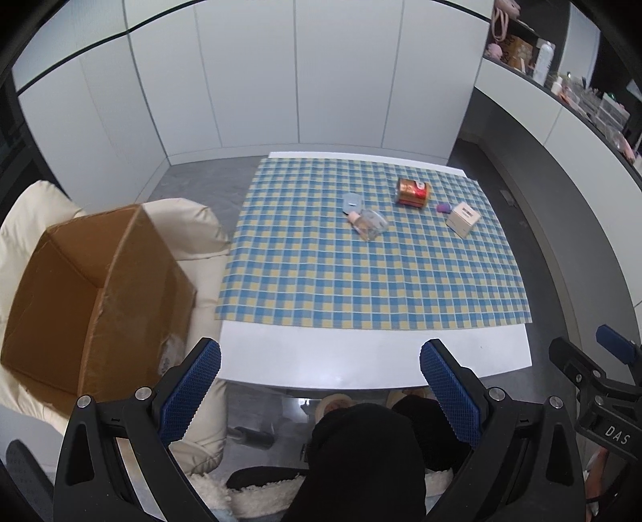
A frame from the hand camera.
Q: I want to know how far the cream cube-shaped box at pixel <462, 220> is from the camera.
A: about 42.6 cm
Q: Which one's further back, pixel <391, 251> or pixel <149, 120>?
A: pixel <149, 120>
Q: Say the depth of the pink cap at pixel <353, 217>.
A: about 44.5 cm
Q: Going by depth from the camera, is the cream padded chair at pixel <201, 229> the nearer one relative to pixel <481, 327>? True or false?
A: false
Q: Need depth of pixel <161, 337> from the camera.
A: about 28.5 cm
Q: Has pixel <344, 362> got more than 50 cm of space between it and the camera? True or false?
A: false
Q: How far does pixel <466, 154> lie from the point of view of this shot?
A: about 147.7 cm
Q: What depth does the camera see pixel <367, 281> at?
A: about 39.9 cm
